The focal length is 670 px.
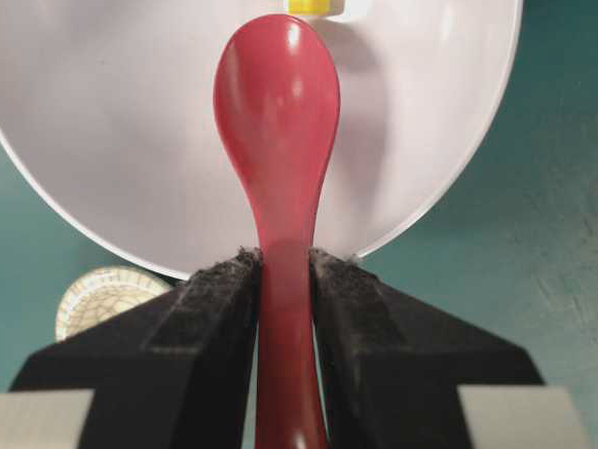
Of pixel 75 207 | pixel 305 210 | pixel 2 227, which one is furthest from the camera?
pixel 2 227

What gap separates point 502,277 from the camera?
246mm

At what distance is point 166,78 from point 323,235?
78 mm

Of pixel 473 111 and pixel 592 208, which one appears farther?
pixel 592 208

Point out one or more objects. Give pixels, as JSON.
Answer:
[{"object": "spoon", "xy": [276, 127]}]

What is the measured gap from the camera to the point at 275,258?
0.16 meters

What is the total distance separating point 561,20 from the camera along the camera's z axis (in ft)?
0.71

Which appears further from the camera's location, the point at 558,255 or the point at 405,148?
the point at 558,255

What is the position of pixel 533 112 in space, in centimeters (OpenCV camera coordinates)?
(7.9, -3.8, 22.6)

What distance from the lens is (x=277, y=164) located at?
174 millimetres

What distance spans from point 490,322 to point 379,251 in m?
0.05

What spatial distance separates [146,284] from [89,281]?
0.02m

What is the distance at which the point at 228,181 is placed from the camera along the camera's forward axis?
0.22 meters

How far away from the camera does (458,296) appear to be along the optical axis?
0.824 feet

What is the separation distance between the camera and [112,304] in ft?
0.85

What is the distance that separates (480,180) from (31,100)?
0.491 ft

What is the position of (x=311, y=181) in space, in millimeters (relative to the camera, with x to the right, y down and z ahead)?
(3, -11, 172)

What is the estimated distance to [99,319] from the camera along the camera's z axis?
26.3cm
